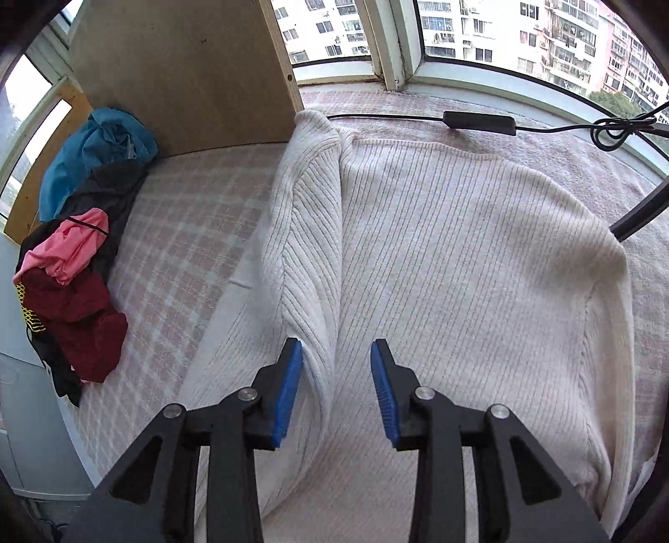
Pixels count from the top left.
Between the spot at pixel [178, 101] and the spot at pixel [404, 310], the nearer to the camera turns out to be the spot at pixel [404, 310].
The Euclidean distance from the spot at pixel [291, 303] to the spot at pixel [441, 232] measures 10.5 cm.
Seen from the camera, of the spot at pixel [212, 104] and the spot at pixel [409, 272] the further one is the spot at pixel [212, 104].
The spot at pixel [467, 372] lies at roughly 12.3 cm from the camera.
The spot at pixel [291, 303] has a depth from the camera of 13.9 cm.
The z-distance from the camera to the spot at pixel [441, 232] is 15.8 cm.
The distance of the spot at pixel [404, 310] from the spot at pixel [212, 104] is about 29.9 cm.
